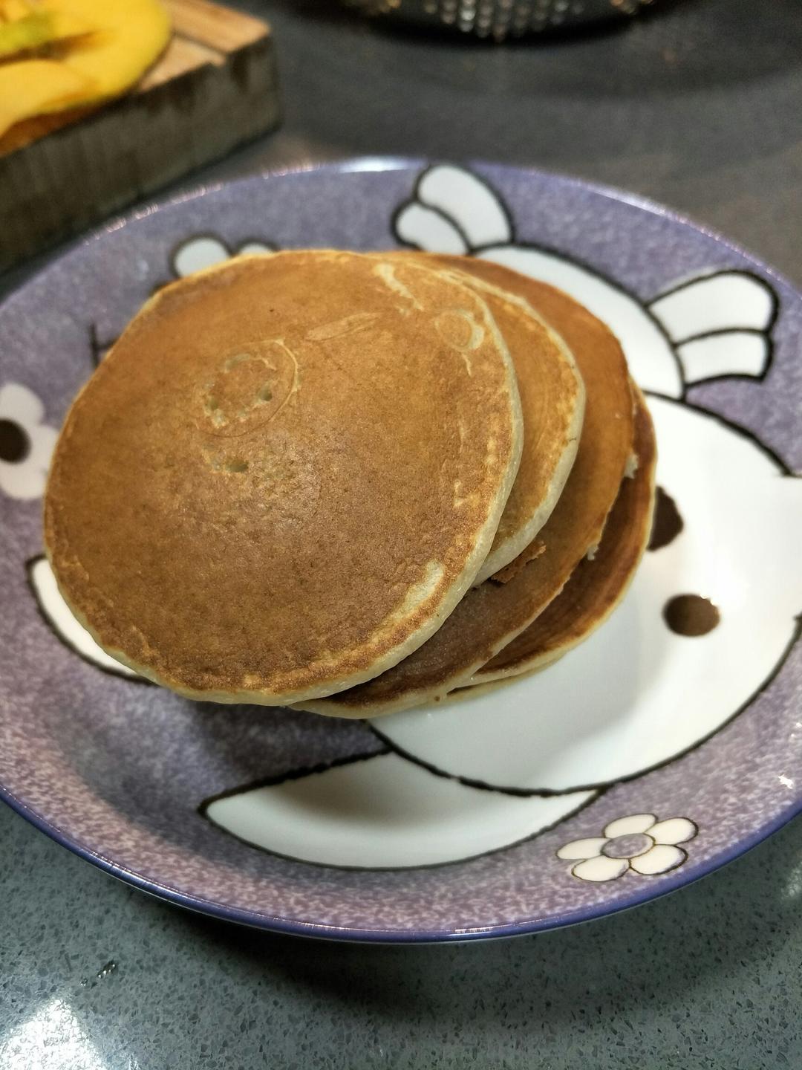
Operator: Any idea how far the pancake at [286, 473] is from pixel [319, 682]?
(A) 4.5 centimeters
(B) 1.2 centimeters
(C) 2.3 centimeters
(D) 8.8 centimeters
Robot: A
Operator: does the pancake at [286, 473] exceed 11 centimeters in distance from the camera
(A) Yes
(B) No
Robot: A
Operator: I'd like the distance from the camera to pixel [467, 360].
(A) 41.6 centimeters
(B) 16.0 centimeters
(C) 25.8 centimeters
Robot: C
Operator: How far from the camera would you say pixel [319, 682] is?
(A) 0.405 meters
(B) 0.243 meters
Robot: B
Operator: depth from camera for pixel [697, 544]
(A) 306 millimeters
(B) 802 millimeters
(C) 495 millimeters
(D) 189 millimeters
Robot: A
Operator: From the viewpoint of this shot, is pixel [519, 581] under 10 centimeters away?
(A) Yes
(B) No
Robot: B
